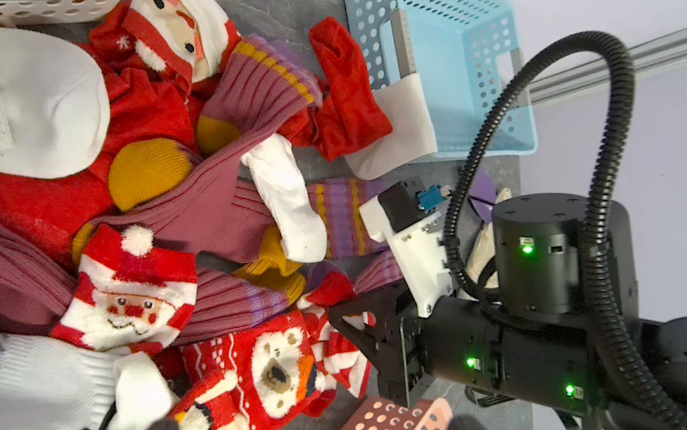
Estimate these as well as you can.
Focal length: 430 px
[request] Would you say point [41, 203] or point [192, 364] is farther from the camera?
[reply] Point [192, 364] is the farther one.
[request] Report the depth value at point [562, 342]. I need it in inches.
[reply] Somewhere near 9.5 inches.
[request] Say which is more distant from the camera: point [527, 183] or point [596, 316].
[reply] That would be point [527, 183].
